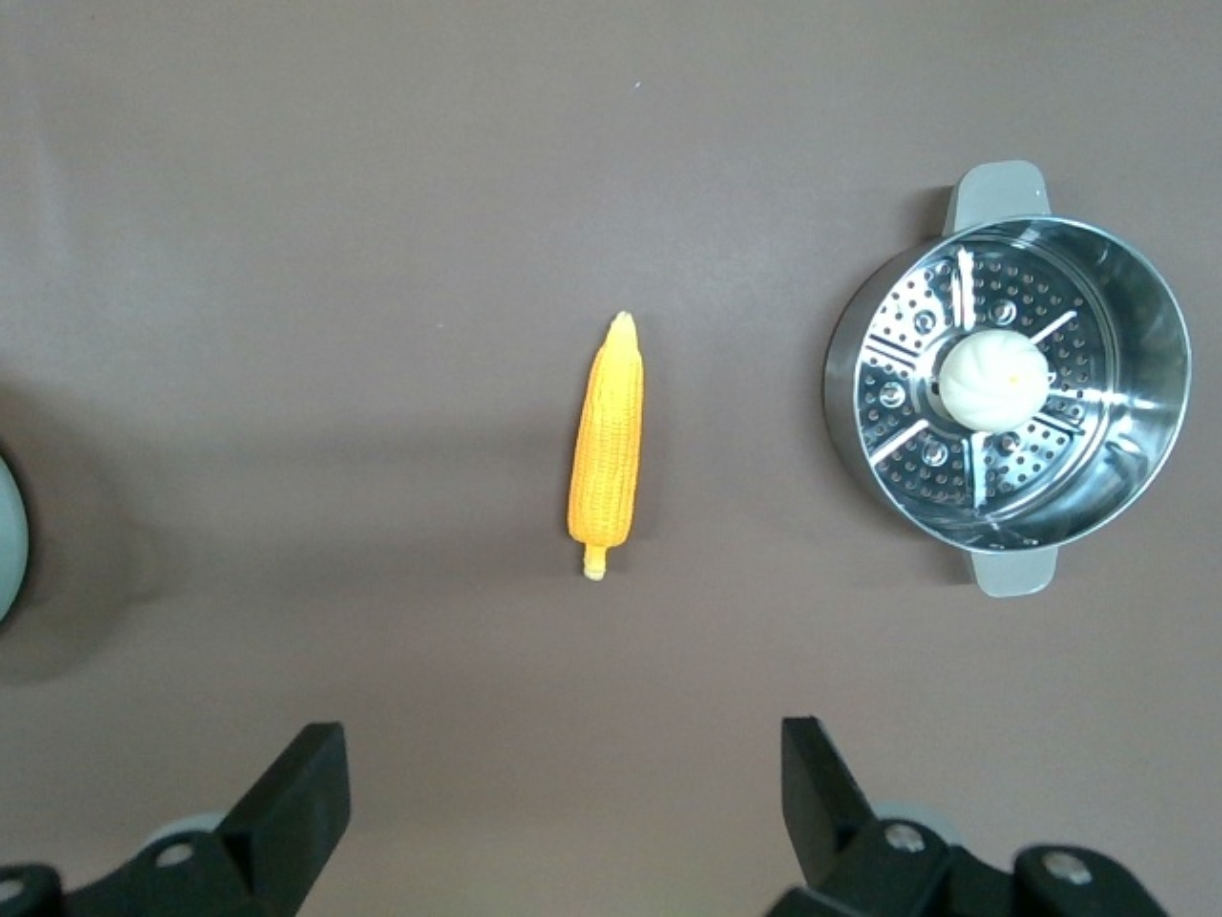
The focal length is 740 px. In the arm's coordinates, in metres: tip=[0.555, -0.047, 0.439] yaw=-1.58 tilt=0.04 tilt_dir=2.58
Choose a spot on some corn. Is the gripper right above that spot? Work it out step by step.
Corn: pixel (600, 491)
Spot straight below the gripper: (608, 458)
Gap right in the picture ≈ -0.007 m
Gap up in the picture ≈ -0.026 m
Picture right, in the arm's axes = (cos(yaw), sin(yaw)) = (cos(-1.58), sin(-1.58)) = (-0.009, -1.000)
Picture up, in the arm's axes = (-sin(yaw), cos(yaw)) = (1.000, -0.009)
Move = gap right × picture right + gap up × picture up = -0.007 × (-0.009, -1.000) + (-0.026) × (1.000, -0.009) = (-0.026, 0.007) m
Target = tip + move = (0.555, -0.047) + (-0.026, 0.007) = (0.529, -0.040) m
Distance to move = √((-0.026)² + 0.007²) = 0.027 m
Lined up (within 0.02 m)? 0.027 ≥ 0.02, so no
